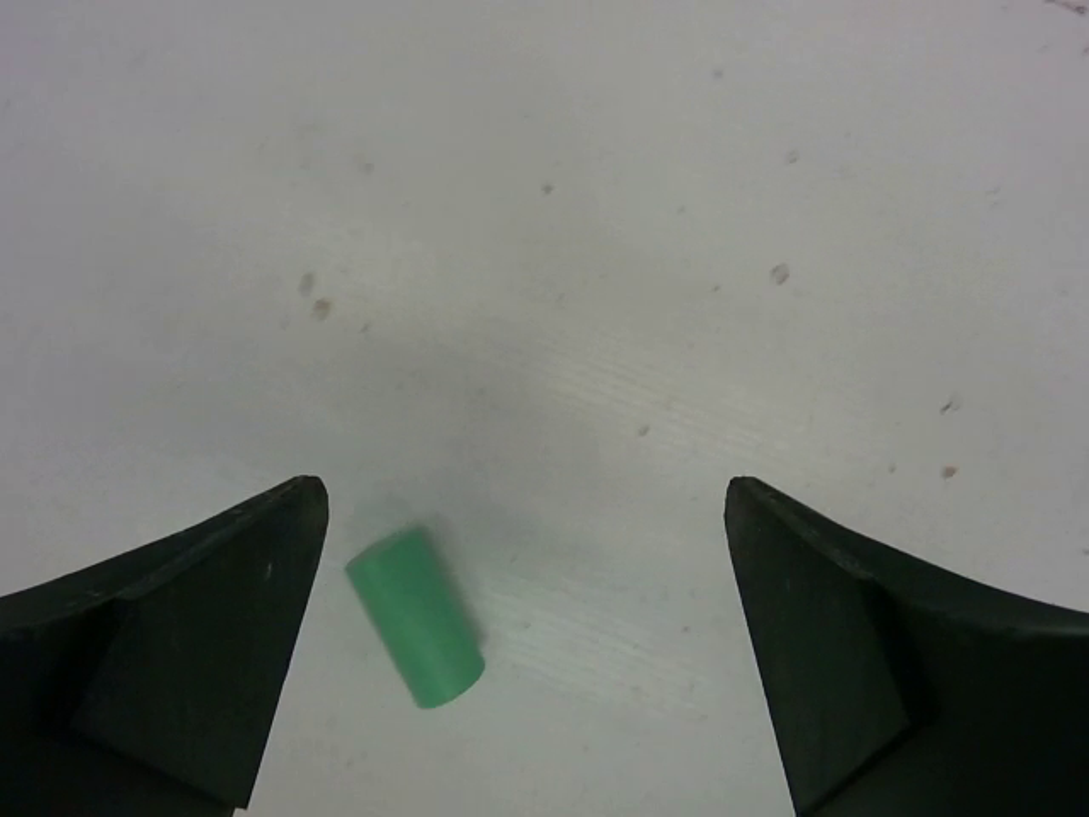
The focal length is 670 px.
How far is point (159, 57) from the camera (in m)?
0.25
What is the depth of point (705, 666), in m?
0.27
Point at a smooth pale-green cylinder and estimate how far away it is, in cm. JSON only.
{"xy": [405, 594], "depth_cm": 24.9}
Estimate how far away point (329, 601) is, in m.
0.26
